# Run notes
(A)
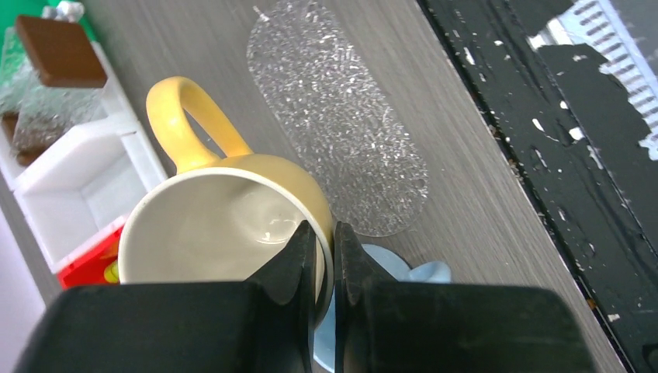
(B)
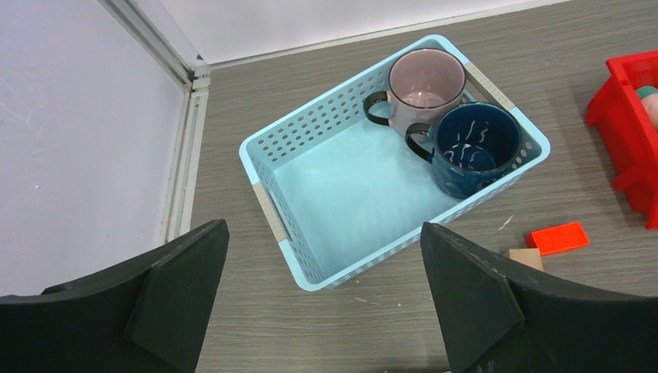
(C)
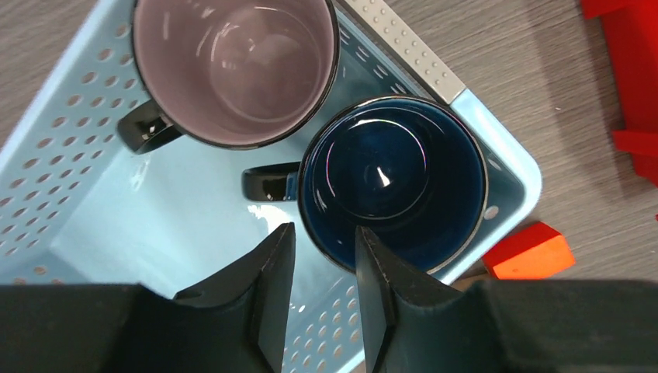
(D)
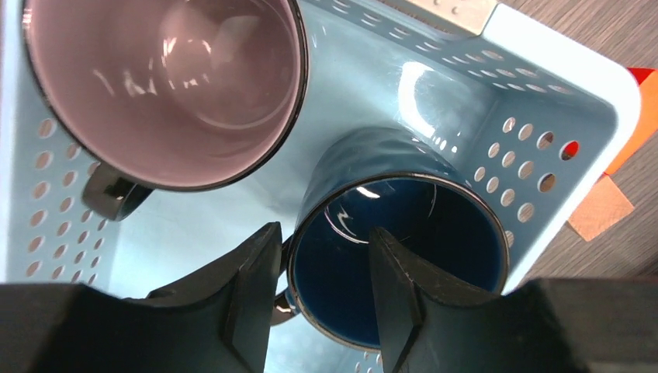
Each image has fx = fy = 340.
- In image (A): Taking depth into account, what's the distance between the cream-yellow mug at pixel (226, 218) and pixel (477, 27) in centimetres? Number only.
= 30.9
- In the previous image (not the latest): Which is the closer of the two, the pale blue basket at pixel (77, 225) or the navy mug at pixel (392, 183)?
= navy mug
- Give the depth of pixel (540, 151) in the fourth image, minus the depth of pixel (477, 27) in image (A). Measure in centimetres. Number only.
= -18.1
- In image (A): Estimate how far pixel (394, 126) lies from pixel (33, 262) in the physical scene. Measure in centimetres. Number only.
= 62.1
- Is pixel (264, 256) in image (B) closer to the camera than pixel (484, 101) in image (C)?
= No.
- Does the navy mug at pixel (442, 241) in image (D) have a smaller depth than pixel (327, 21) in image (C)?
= No.
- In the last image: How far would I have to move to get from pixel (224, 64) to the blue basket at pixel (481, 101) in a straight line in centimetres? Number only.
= 14.5
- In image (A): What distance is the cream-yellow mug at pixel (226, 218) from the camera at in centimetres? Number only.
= 17.5
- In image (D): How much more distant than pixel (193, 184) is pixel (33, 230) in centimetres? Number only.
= 2.8
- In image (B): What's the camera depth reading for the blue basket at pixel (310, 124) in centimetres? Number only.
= 45.0
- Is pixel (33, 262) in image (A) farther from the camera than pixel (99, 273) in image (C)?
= Yes.
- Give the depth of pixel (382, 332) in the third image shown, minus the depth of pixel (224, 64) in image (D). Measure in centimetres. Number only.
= -11.3
